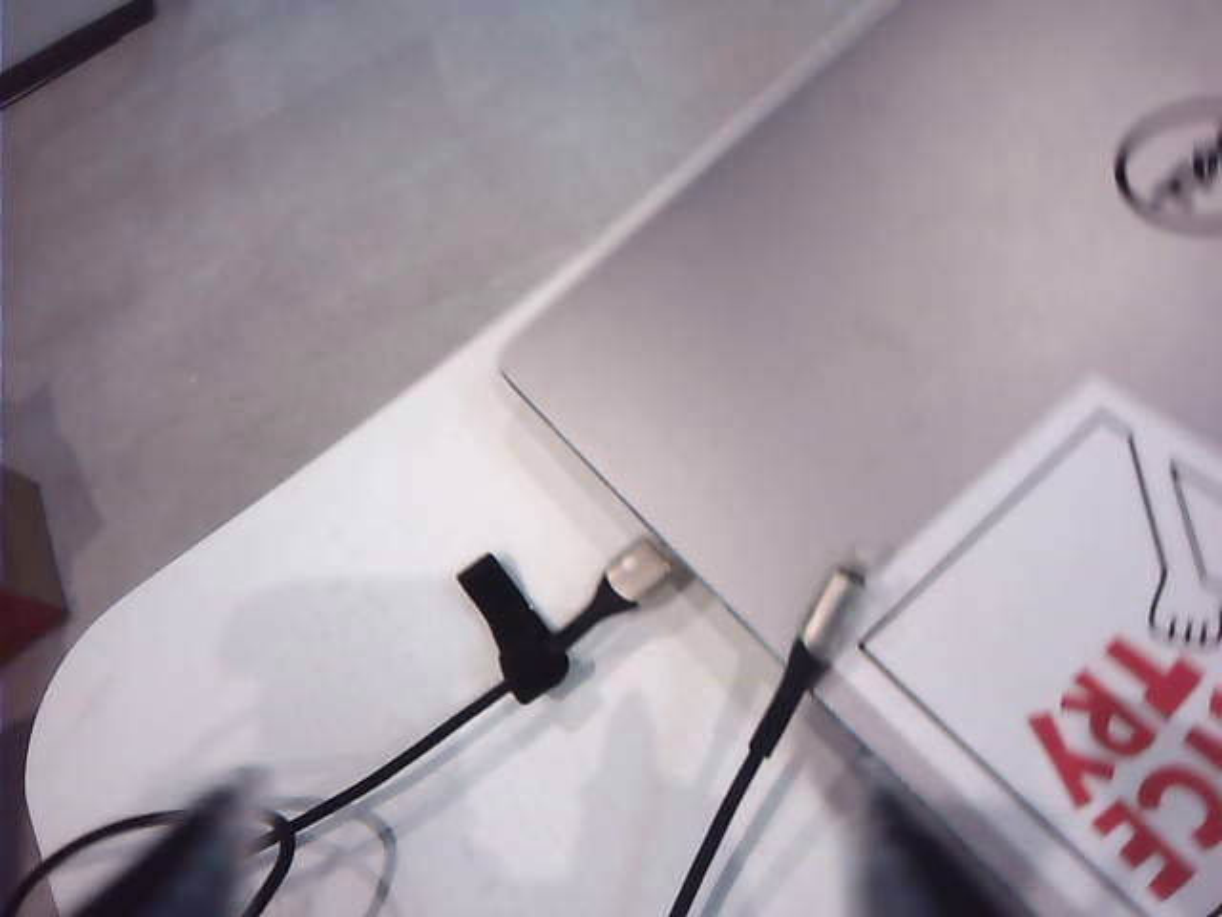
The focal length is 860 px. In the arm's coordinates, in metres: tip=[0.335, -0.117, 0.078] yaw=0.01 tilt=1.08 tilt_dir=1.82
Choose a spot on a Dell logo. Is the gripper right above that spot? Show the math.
Dell logo: pixel (1169, 161)
Where the gripper would land: (799, 889)
Offset right in the image ≈ 0.112 m
Offset up in the image ≈ 0.163 m
Image right, in the arm's axes = (cos(yaw), sin(yaw)) = (cos(0.01), sin(0.01)) = (1.000, 0.010)
Image up, in the arm's axes = (-sin(yaw), cos(yaw)) = (-0.010, 1.000)
Move = offset right × image right + offset up × image up = 0.112 × (1.000, 0.010) + 0.163 × (-0.010, 1.000) = (0.110, 0.164) m
Target = tip + move = (0.335, -0.117) + (0.110, 0.164) = (0.445, 0.047) m
Distance to move = √(0.110² + 0.164²) = 0.197 m
Lined up (within 0.02 m)? 0.197 ≥ 0.02, so no
